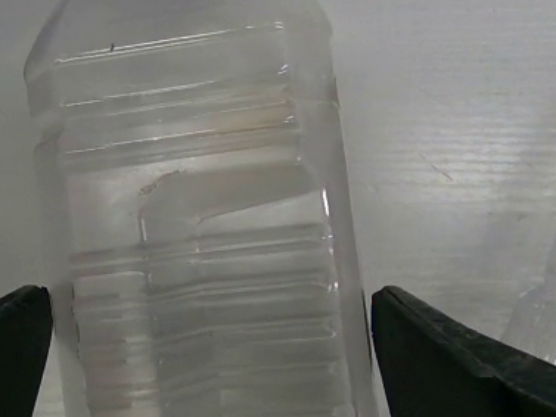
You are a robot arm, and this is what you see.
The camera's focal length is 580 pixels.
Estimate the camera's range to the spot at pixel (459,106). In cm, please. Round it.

21 cm, roughly.

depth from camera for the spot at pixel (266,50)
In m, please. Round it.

Somewhere near 0.15 m.

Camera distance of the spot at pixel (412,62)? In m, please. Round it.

Around 0.21 m.

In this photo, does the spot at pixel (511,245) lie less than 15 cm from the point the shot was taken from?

No.

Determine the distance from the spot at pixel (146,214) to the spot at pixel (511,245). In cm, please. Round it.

Estimated: 13 cm.

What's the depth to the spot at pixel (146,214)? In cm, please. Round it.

I'd estimate 14 cm.

